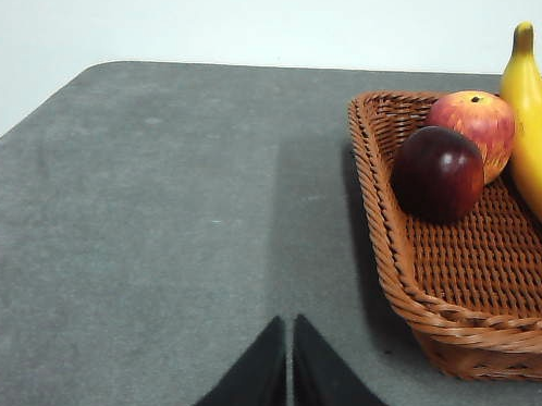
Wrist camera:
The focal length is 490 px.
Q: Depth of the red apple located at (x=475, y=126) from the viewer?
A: 35.9 centimeters, roughly.
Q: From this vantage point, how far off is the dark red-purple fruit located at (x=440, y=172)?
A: I'd say 32.4 centimeters.
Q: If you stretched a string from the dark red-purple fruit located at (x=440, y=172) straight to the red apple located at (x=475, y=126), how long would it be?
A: 6.2 centimeters
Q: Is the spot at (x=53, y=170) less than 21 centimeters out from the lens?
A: no
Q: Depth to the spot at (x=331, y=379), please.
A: Looks like 8.8 centimeters.
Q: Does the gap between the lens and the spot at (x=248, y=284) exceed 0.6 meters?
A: no
